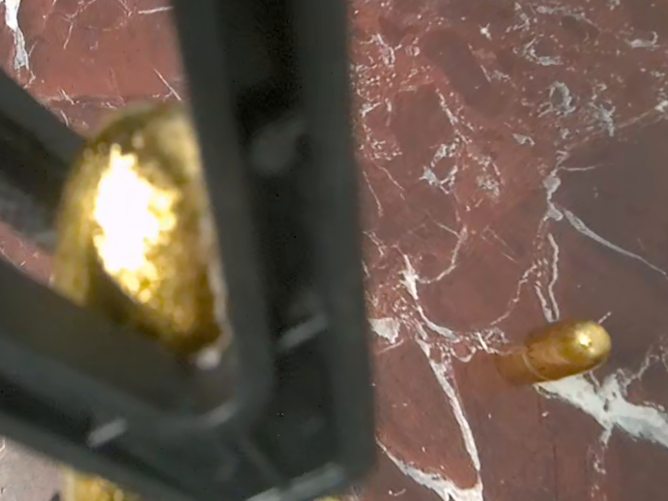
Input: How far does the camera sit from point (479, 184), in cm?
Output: About 36 centimetres
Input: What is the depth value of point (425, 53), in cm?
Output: About 37 centimetres
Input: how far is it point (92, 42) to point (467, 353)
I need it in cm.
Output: About 25 centimetres
